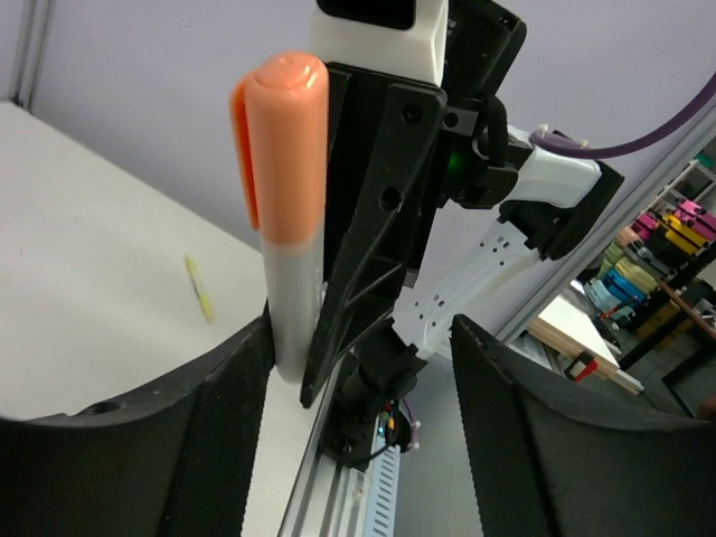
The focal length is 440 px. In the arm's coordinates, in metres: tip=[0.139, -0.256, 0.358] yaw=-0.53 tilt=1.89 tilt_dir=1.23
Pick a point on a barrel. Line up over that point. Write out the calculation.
Barrel: at (293, 302)
Going straight down, the gripper lands at: (334, 361)
Error right in the picture: about -0.026 m
Error up in the picture: about -0.012 m, ignoring height (the point only appears above the landing spot because of the viewpoint)
Picture right, in the arm's axes = (cos(yaw), sin(yaw)) = (cos(-0.53), sin(-0.53)) = (0.863, -0.506)
Picture up, in the arm's axes = (-sin(yaw), cos(yaw)) = (0.506, 0.863)
Move = error right * picture right + error up * picture up = -0.026 * (0.863, -0.506) + (-0.012) * (0.506, 0.863) = (-0.029, 0.003) m
New position = tip + move = (0.139, -0.256) + (-0.029, 0.003) = (0.110, -0.253) m
Length of the move = sqrt((-0.029)^2 + 0.003^2) = 0.029 m
Lined up before moving (within 0.02 m)? 0.029 >= 0.02, so no
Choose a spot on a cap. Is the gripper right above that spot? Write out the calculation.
Cap: at (285, 134)
Going straight down, the gripper lands at: (334, 361)
Error right in the picture: about -0.047 m
Error up in the picture: about -0.029 m, ignoring height (the point only appears above the landing spot because of the viewpoint)
Picture right, in the arm's axes = (cos(yaw), sin(yaw)) = (cos(-0.53), sin(-0.53)) = (0.863, -0.506)
Picture up, in the arm's axes = (-sin(yaw), cos(yaw)) = (0.506, 0.863)
Move = error right * picture right + error up * picture up = -0.047 * (0.863, -0.506) + (-0.029) * (0.506, 0.863) = (-0.055, -0.001) m
New position = tip + move = (0.139, -0.256) + (-0.055, -0.001) = (0.084, -0.257) m
Length of the move = sqrt((-0.055)^2 + (-0.001)^2) = 0.055 m
Lined up (within 0.02 m)? 0.055 >= 0.02, so no
